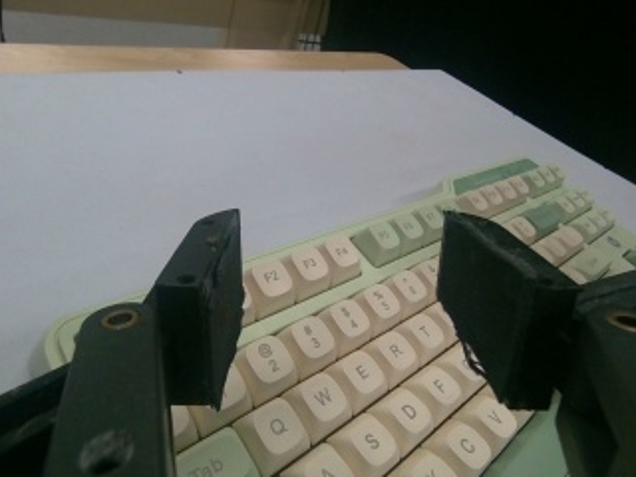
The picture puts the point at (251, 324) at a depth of 153 mm.
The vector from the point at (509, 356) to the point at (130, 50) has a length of 440 mm.
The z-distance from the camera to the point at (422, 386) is 154 mm.
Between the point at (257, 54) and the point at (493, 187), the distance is 338 mm.
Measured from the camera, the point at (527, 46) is 970 mm away.
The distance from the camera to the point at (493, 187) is 274 mm.
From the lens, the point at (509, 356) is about 77 mm away.
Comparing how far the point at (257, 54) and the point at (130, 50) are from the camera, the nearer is the point at (130, 50).
